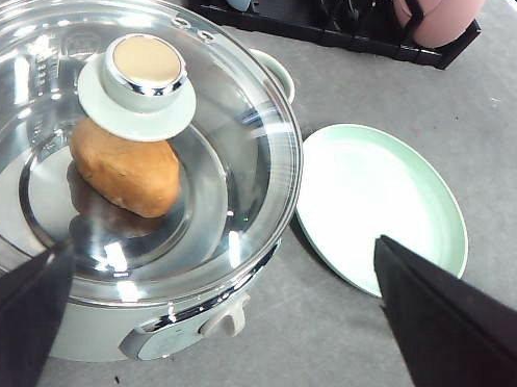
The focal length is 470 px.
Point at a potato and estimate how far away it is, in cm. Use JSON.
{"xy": [126, 170], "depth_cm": 33.6}
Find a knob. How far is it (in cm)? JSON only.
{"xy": [139, 80], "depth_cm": 26.0}
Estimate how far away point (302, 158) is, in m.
0.340
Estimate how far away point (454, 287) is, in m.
0.096
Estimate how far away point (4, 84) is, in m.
0.339
